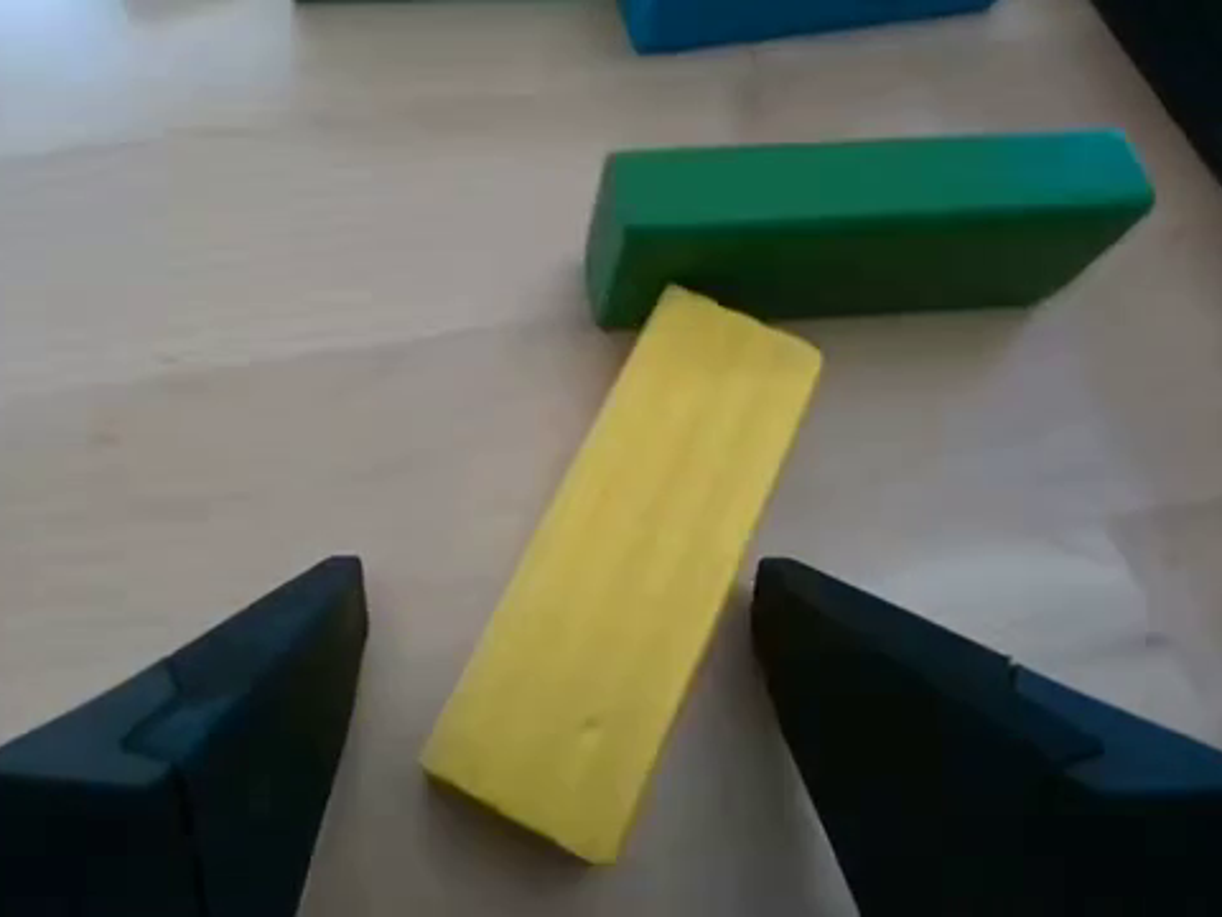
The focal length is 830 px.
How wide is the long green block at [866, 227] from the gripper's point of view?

Roughly 2.7 centimetres

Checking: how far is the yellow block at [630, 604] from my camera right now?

Roughly 10.2 centimetres

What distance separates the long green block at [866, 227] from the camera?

Roughly 11.4 centimetres

